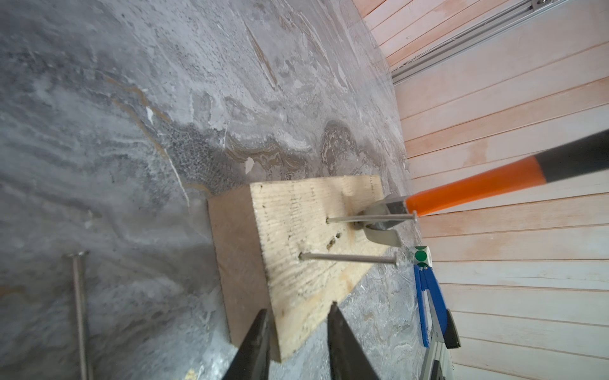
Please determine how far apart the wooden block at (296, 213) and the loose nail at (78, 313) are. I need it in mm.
93 millimeters.

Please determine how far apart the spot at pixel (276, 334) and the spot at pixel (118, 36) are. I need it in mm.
148 millimeters.

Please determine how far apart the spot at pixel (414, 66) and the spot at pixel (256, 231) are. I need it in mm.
768 millimeters.

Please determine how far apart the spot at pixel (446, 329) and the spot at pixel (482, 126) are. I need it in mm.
500 millimeters.

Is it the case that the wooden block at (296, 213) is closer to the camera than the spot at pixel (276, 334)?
No.

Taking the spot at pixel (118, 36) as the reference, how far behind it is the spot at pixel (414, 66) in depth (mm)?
551 millimeters.

